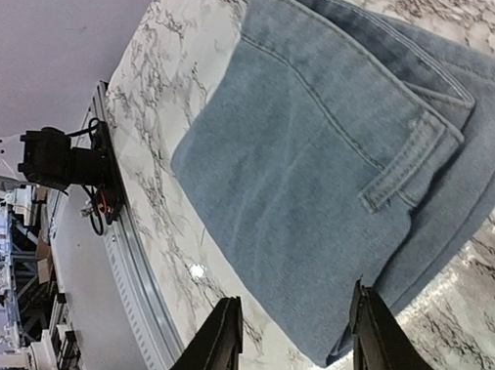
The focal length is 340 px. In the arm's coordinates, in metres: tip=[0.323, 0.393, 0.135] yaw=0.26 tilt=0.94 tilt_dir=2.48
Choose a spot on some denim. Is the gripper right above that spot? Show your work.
Denim: at (369, 195)
Spot straight below the gripper: (409, 266)
Gap right in the image ~ -0.016 m
Gap up in the image ~ 0.042 m
Image right, in the arm's axes = (cos(yaw), sin(yaw)) = (cos(0.26), sin(0.26)) = (0.966, 0.257)
Image up, in the arm's axes = (-sin(yaw), cos(yaw)) = (-0.257, 0.966)
Move = gap right * image right + gap up * image up = -0.016 * (0.966, 0.257) + 0.042 * (-0.257, 0.966) = (-0.026, 0.036) m
Target = tip + move = (0.323, 0.393) + (-0.026, 0.036) = (0.297, 0.429) m
Length of the move = sqrt((-0.026)**2 + 0.036**2) = 0.044 m
Lined up (within 0.02 m)? 0.044 >= 0.02, so no
